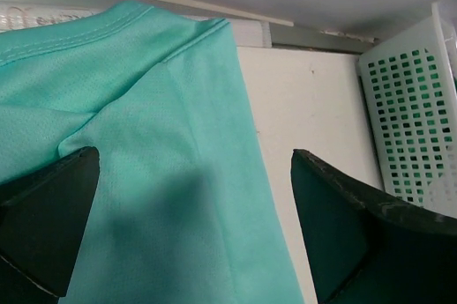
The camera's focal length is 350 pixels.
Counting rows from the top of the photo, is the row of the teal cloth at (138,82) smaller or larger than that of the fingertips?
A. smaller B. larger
A

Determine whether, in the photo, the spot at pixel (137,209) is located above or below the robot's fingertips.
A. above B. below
B

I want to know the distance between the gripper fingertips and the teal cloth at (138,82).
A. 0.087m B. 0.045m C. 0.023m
B

